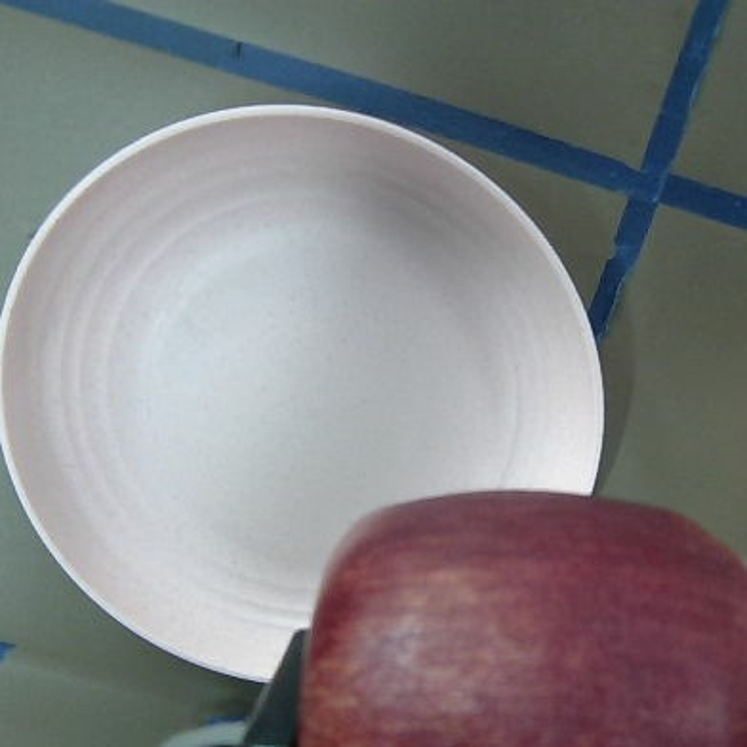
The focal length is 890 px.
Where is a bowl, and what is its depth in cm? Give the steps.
Pixel: (286, 323)
Opposite edges: (25, 511), (530, 219)
Size in pixels = sqrt((530 - 25)^2 + (511 - 219)^2) = 583 px
Actual size ≈ 19.0 cm
Distance = focal length * actual size / size in pixels = 890 * 19.0 / 583 = 29.0 cm
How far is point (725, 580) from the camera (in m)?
0.12
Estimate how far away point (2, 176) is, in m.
0.29
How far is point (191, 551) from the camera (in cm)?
32.4
